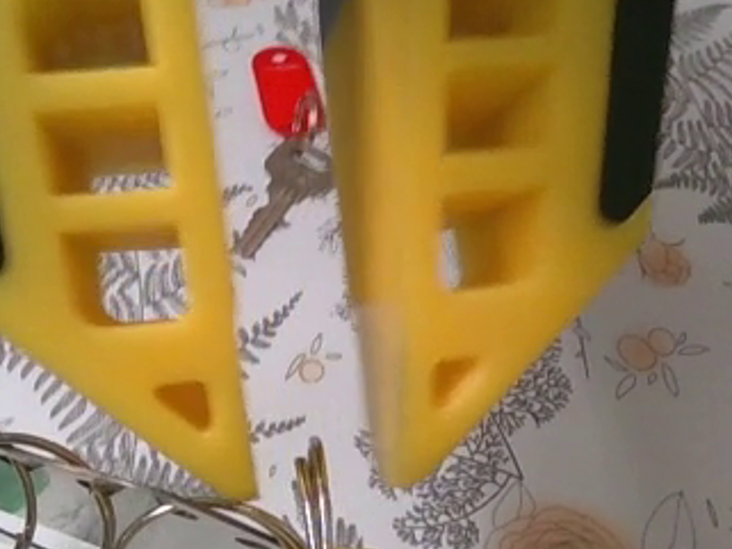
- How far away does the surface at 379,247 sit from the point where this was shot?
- 3.6 in
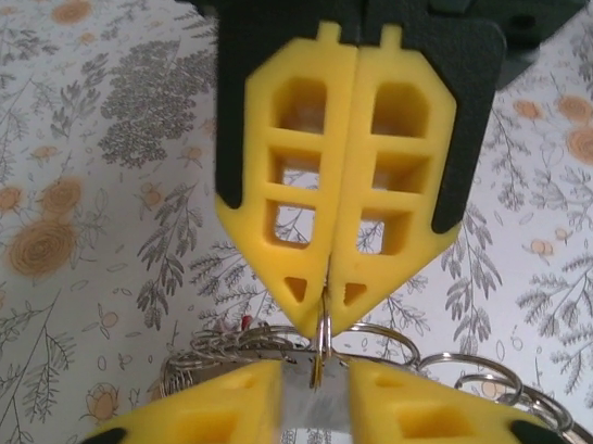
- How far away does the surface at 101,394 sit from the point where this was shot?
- 9.2 in
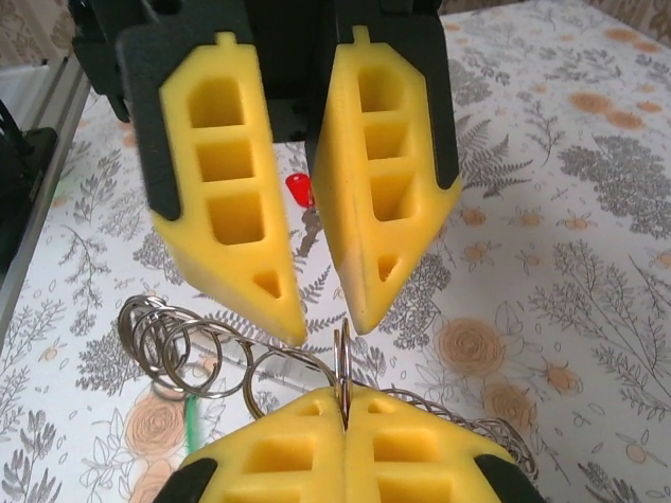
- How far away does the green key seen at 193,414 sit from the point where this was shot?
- 9.7 in
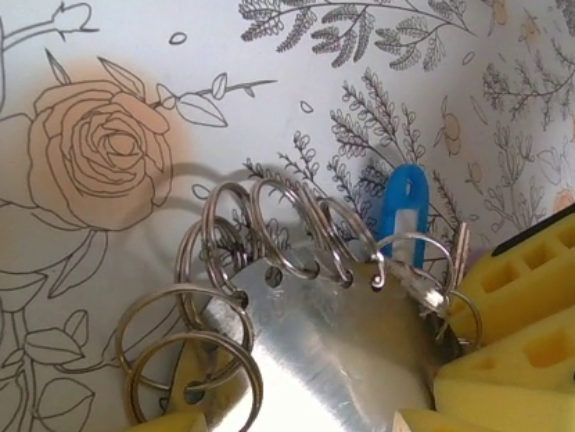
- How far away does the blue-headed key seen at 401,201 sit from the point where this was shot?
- 5.5 in
